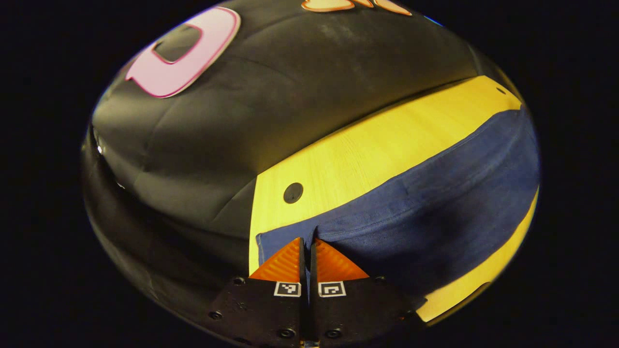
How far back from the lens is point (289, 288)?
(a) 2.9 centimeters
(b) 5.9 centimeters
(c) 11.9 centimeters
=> b
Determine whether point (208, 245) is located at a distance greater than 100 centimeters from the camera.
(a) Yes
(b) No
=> b
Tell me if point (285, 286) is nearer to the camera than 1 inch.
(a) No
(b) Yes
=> a
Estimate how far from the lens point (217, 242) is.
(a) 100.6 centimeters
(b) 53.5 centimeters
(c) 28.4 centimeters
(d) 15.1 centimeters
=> b
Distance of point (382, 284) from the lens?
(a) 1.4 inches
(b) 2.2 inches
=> b
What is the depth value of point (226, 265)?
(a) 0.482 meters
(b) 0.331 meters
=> a
